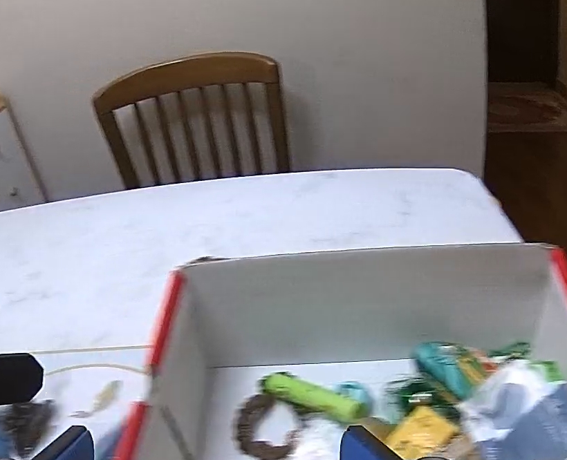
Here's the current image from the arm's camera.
From where this photo was taken, how far away is point (x=483, y=345) (centimeters)?
38.9 centimeters
How much is the distance from point (x=440, y=369) to point (x=178, y=78) (centimeters)?
100.2 centimeters
Nearer to camera: point (x=244, y=383), or point (x=37, y=156)?
point (x=244, y=383)
Does point (x=178, y=78) appear closer to the camera than point (x=104, y=316) in this picture?
no
Along the viewing direction, how far away is point (x=458, y=106) (centimeters)?
132.5 centimeters
Estimate how far from the lens point (x=440, y=369) is. Answer in centimeters.
33.6 centimeters
